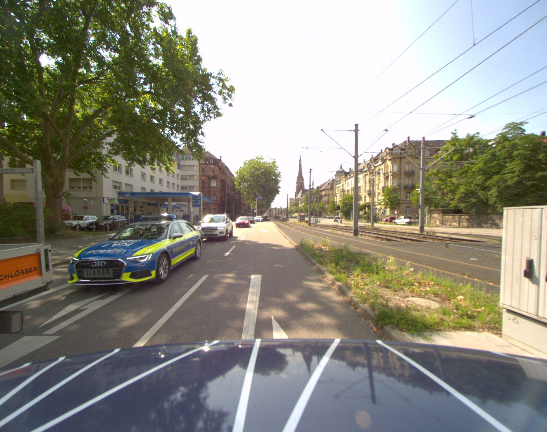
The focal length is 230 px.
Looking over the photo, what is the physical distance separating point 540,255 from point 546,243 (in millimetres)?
129

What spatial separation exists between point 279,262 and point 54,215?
56.5 ft

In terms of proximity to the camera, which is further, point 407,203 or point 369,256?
point 407,203

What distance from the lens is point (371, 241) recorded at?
13.6 meters

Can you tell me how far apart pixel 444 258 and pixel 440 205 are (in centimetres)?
3173

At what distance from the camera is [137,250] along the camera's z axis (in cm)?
513

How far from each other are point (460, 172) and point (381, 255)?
34.0 metres

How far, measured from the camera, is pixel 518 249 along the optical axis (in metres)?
2.52

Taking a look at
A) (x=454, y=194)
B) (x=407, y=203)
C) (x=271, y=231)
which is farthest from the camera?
(x=407, y=203)

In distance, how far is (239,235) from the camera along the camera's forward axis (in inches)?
756

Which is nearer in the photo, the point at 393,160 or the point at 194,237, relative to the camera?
the point at 194,237

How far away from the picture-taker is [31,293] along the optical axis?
6.77ft

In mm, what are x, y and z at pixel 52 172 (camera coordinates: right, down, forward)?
(-15292, -3014, 15239)

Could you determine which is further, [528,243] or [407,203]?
[407,203]

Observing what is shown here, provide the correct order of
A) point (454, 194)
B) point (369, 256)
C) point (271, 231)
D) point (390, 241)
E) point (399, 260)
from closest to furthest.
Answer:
point (399, 260) → point (369, 256) → point (390, 241) → point (271, 231) → point (454, 194)

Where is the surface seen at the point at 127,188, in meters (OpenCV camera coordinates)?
(-24.40, -4.53, 37.46)

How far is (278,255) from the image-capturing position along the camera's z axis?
9.41m

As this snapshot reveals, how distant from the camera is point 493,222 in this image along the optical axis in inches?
1156

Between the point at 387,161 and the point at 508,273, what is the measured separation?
7035 cm

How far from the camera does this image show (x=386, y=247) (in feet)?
37.2

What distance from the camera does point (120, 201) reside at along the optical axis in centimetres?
3524

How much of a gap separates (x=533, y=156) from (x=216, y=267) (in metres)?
36.9

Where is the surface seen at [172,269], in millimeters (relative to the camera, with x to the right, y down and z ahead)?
(-2614, 1374, 5806)
